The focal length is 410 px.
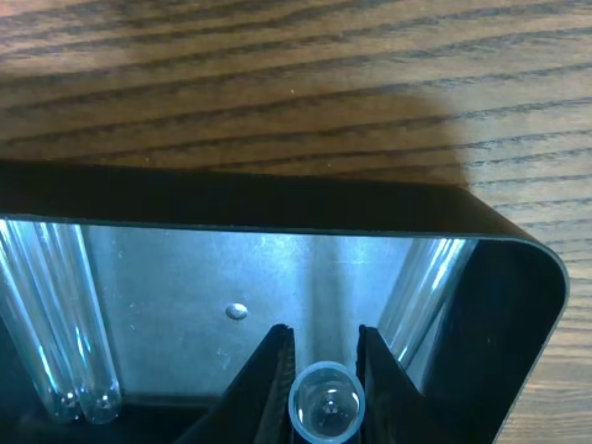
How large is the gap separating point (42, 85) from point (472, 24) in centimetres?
11.9

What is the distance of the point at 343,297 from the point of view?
0.15 meters

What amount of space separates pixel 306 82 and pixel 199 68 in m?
0.03

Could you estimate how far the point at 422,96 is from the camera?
0.12m

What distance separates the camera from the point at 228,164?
126mm

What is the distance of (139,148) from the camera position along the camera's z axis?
125 millimetres

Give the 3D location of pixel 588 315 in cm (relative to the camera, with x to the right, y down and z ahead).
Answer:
(12.0, 3.8, 15.6)

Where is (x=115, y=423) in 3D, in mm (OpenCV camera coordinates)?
(-76, 85, 174)

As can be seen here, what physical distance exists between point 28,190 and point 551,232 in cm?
15.9

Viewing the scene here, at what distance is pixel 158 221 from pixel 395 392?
0.06 meters

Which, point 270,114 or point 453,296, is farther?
point 453,296

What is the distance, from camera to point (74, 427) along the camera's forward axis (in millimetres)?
173

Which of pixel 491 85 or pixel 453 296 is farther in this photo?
pixel 453 296

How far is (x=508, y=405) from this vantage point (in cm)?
11.3

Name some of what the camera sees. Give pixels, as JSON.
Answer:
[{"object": "clear test tube", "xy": [327, 407]}]

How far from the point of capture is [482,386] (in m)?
0.13

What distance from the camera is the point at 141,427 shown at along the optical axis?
6.83 inches

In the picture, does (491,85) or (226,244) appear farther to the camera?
(226,244)
